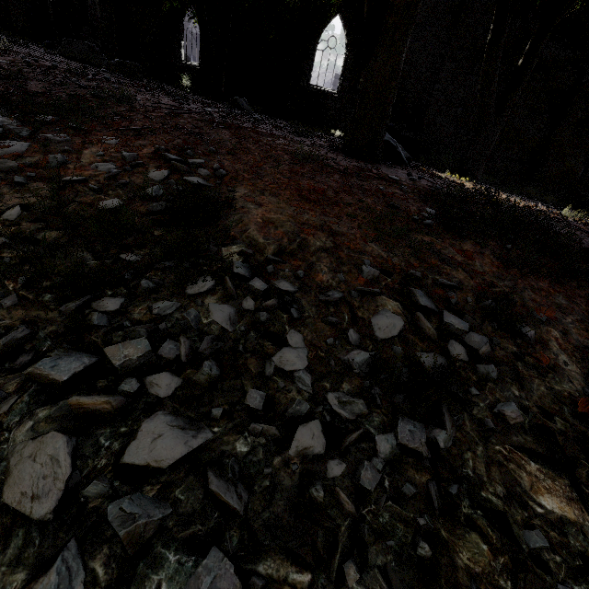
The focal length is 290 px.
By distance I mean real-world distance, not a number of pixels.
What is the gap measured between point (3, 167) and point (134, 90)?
11.0 ft

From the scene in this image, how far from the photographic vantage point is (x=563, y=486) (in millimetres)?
1199

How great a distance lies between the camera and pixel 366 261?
6.71 feet

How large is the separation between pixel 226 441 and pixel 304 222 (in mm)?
1654

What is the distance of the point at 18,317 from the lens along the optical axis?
1.31m

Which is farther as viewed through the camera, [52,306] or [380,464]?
[52,306]

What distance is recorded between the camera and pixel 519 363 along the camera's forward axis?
1647 millimetres

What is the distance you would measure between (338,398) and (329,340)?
0.31 m

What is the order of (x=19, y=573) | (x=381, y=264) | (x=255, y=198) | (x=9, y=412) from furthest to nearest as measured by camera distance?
(x=255, y=198) > (x=381, y=264) > (x=9, y=412) > (x=19, y=573)

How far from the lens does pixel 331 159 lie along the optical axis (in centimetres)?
337

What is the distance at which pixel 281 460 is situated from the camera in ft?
3.55

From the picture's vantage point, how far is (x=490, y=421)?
4.35ft

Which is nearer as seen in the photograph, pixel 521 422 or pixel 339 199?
pixel 521 422

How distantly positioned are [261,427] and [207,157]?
102 inches

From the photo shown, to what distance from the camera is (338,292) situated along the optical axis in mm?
1753

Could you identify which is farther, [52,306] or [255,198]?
[255,198]

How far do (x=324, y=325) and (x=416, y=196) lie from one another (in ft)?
7.43

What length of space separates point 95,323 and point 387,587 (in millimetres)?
1464

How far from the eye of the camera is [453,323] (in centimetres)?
170

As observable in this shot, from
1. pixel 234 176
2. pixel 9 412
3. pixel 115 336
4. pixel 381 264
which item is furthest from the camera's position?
pixel 234 176

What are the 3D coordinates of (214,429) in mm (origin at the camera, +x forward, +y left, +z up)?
(1117, 302, -511)

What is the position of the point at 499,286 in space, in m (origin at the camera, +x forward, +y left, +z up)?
(2.14, -1.49, 0.06)

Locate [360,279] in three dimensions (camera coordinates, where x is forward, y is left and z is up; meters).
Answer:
(1.91, -0.43, 0.10)
